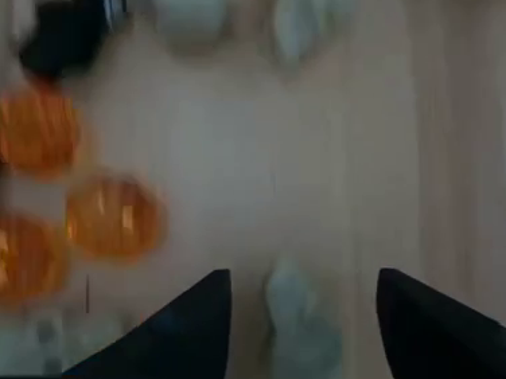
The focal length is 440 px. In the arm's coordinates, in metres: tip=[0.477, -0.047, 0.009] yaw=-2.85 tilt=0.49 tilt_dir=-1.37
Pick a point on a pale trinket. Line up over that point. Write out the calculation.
Pale trinket: at (296, 333)
Where the gripper would land: (291, 286)
Offset right in the picture ≈ 0.001 m
Offset up in the picture ≈ -0.013 m
Picture right, in the arm's axes = (cos(yaw), sin(yaw)) = (cos(-2.85), sin(-2.85)) = (-0.958, -0.287)
Picture up, in the arm's axes = (-sin(yaw), cos(yaw)) = (0.287, -0.958)
Move = offset right × picture right + offset up × picture up = 0.001 × (-0.958, -0.287) + (-0.013) × (0.287, -0.958) = (-0.005, 0.012) m
Goal = tip + move = (0.477, -0.047) + (-0.005, 0.012) = (0.472, -0.035) m
Distance to move = √((-0.005)² + 0.012²) = 0.013 m
Lined up before the move (within 0.02 m)? 0.013 < 0.02, so yes
